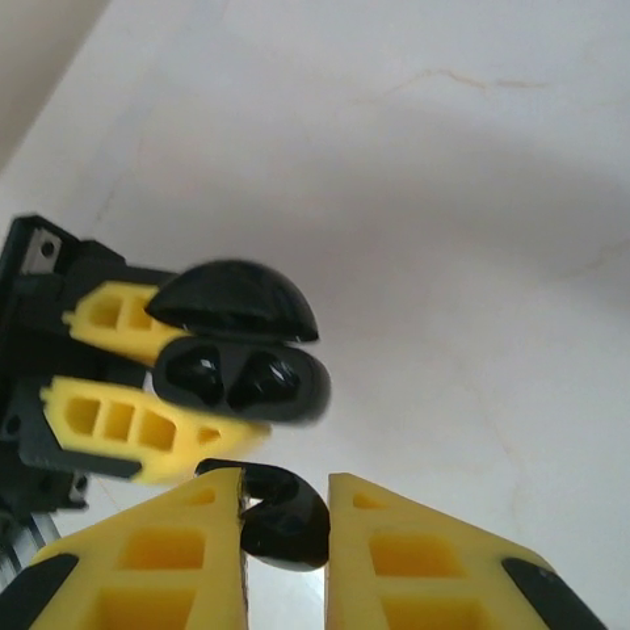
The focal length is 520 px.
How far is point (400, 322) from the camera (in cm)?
28.4
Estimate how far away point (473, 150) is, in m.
0.289
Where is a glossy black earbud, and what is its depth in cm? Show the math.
Position in the image: (285, 534)
Opposite edges: (245, 463), (310, 570)
Apparent size = √((310 - 245)² + (570 - 463)²) = 125 px
Real size ≈ 2.0 cm
Distance from the camera = focal length × real size / apparent size = 520 × 2.0 / 125 = 8.3 cm
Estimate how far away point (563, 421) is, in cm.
23.2
